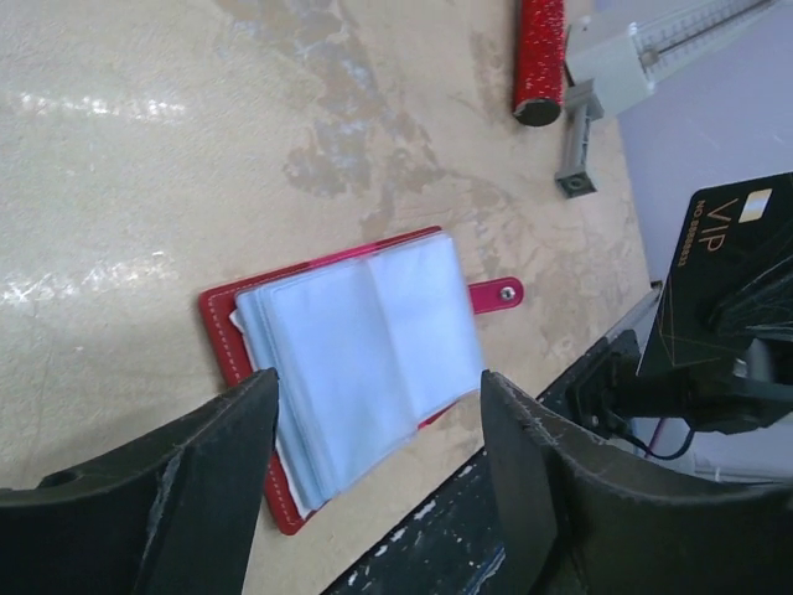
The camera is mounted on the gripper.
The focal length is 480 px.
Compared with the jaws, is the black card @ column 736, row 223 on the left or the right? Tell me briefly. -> I'm going with right.
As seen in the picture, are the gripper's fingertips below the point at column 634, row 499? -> No.
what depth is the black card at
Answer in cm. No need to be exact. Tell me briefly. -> Estimated at 16 cm.
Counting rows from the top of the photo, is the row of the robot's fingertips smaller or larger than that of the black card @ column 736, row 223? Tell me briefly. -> The row number is larger for the robot's fingertips.
